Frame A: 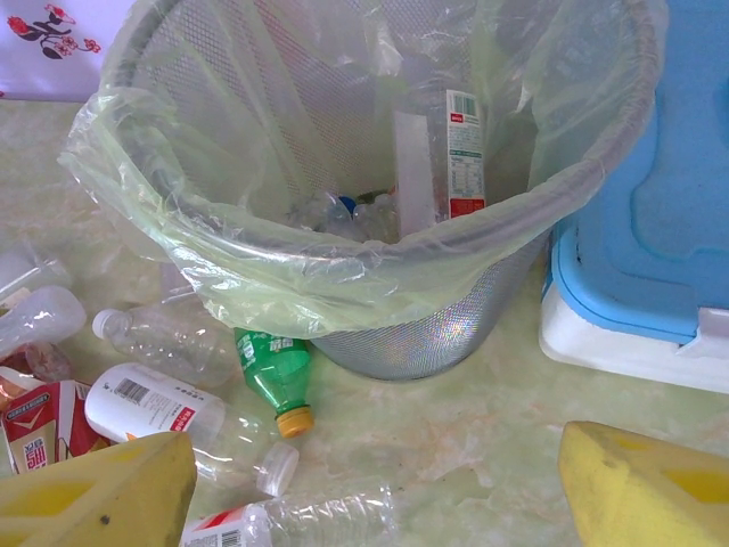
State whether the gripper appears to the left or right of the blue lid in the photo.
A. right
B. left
B
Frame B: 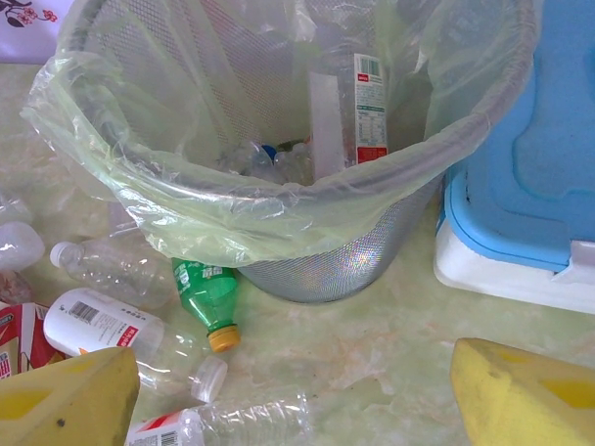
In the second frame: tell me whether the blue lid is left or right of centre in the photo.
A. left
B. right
B
